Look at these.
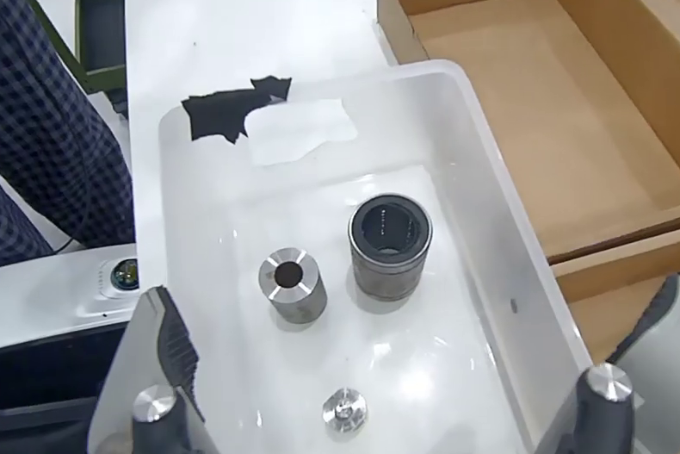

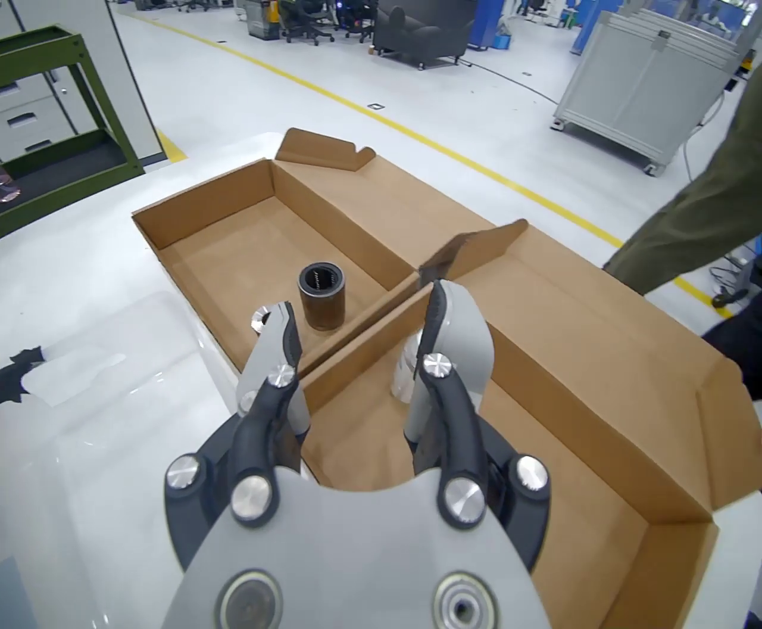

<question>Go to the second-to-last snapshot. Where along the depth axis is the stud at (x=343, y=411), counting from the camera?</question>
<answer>0.246 meters, roughly.</answer>
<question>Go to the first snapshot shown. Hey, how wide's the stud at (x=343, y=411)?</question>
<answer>0.026 meters or so.</answer>
